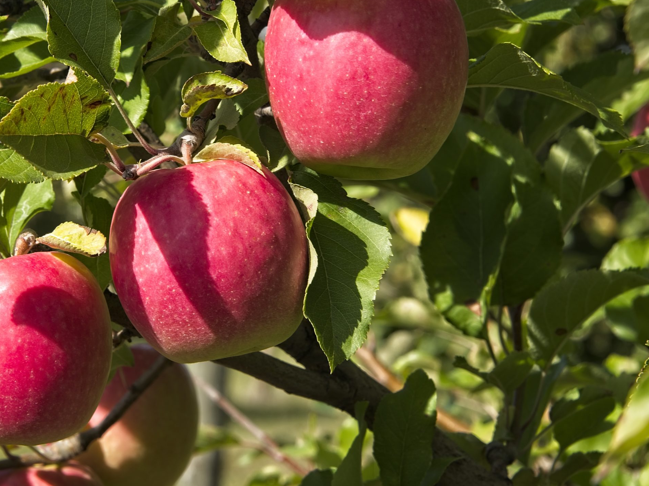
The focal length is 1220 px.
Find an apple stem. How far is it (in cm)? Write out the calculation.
Pixel: (148, 166)
Endpoints: (122, 175), (179, 156)
Apparent size = sqrt((179 - 122)**2 + (175 - 156)**2) = 60 px
True size ~ 2.2 cm
Depth = focal length * true size / apparent size = 1220 * 2.2 / 60 = 44.7 cm
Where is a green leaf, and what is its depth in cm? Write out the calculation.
Pixel: (342, 266)
Endpoints: (333, 179), (345, 358)
Apparent size = sqrt((345 - 333)**2 + (358 - 179)**2) = 179 px
True size ~ 6.6 cm
Depth = focal length * true size / apparent size = 1220 * 6.6 / 179 = 45.0 cm
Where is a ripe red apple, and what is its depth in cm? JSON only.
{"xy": [365, 67], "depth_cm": 42.8}
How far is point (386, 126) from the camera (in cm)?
43.2
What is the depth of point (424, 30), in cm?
43.0
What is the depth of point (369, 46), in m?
0.43
